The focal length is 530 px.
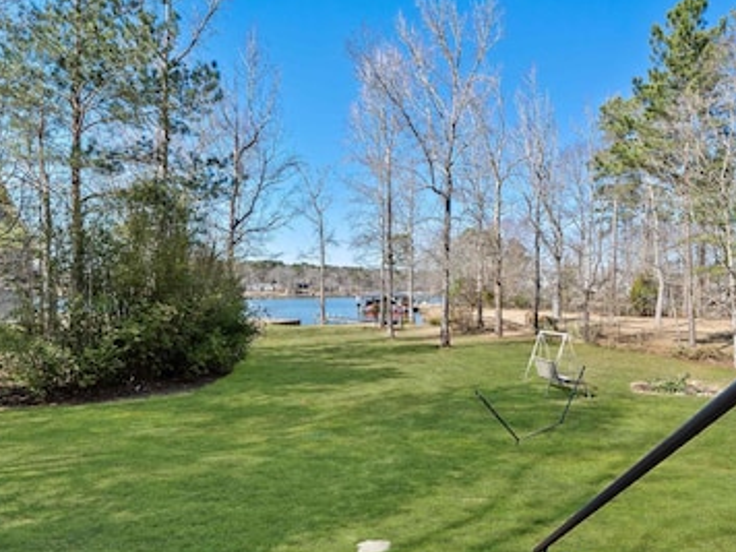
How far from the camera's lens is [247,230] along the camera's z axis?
15271 millimetres

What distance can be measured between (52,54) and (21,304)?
3970 mm

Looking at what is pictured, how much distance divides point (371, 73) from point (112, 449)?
36.7 ft

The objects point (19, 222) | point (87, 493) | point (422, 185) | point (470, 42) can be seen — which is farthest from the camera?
point (422, 185)

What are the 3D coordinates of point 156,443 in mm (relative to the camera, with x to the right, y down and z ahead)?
(-2048, 1672, 5574)

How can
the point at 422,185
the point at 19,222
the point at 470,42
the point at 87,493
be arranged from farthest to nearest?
the point at 422,185 → the point at 470,42 → the point at 19,222 → the point at 87,493

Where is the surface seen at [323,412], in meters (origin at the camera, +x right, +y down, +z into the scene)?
(-0.50, 1.72, 6.77)

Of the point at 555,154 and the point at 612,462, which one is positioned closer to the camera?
the point at 612,462

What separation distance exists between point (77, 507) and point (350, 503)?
1892 millimetres

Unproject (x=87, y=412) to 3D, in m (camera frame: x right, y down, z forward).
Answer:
(-3.36, 1.69, 7.01)

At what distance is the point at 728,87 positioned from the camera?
9554 millimetres

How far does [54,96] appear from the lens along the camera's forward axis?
9148mm

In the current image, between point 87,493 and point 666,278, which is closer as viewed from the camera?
point 87,493

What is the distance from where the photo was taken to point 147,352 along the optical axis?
8588mm

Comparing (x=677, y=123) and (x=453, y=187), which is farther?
(x=453, y=187)

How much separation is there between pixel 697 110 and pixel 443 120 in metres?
5.69

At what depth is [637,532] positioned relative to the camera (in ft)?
10.5

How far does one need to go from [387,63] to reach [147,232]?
25.7ft

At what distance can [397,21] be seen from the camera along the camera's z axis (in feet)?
42.6

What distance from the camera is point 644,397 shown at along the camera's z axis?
7.09m

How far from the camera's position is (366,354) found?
12.1 metres

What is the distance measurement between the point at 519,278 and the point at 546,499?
16.9 metres

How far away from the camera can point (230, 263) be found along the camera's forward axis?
447 inches
